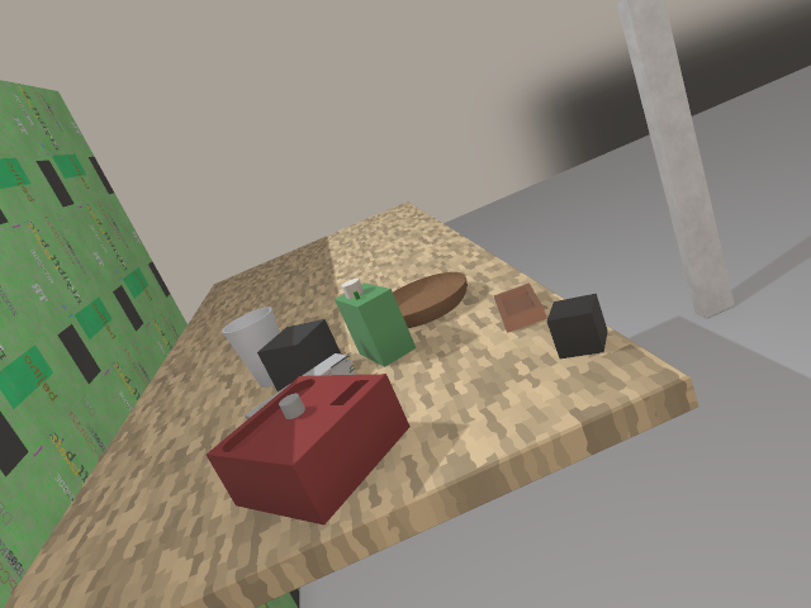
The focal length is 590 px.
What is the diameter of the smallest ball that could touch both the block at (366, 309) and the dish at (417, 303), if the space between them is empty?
about 0.7 centimeters
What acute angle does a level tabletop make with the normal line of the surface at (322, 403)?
about 90 deg
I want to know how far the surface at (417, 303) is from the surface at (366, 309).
about 17.1 centimeters
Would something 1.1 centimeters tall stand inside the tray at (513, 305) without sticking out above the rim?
no
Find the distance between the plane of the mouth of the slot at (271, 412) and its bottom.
about 0.8 centimeters
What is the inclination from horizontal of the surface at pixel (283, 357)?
about 90 deg
